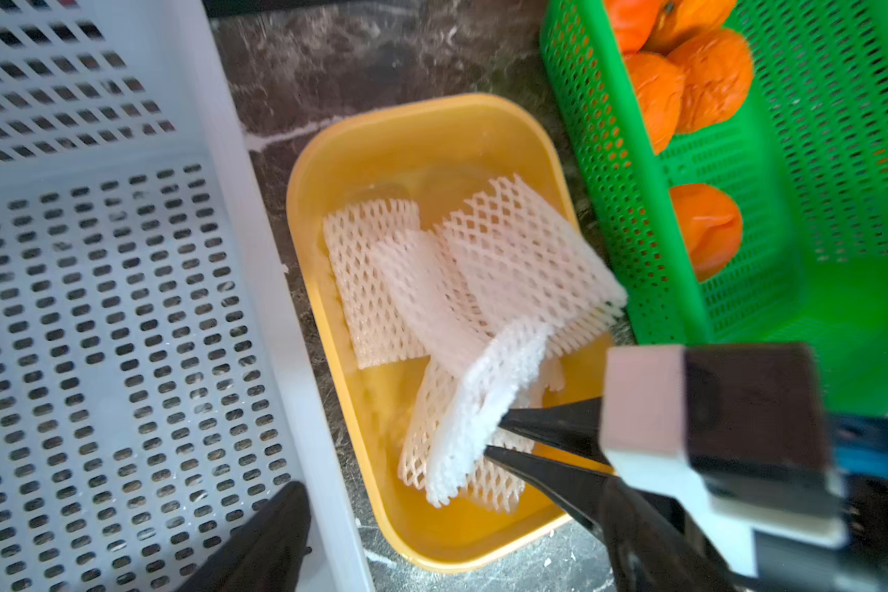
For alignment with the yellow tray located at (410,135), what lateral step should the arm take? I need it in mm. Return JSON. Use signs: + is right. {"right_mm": -26}
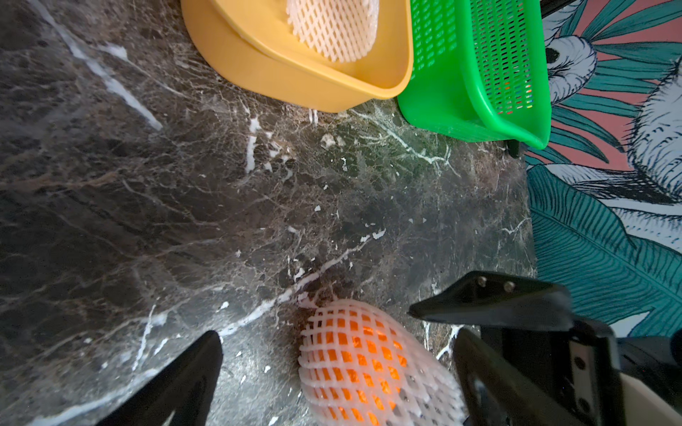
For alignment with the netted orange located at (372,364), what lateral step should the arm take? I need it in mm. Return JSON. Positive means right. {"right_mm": 21}
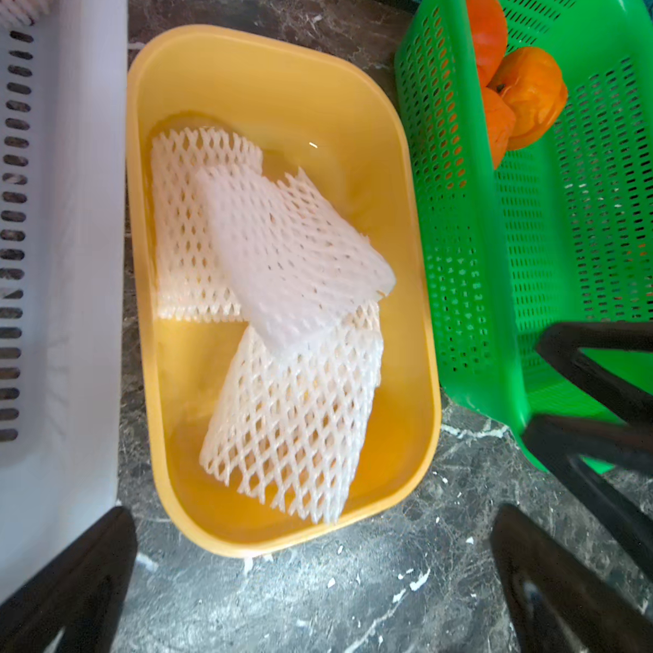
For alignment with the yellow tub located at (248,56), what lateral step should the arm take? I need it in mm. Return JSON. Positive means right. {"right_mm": -33}
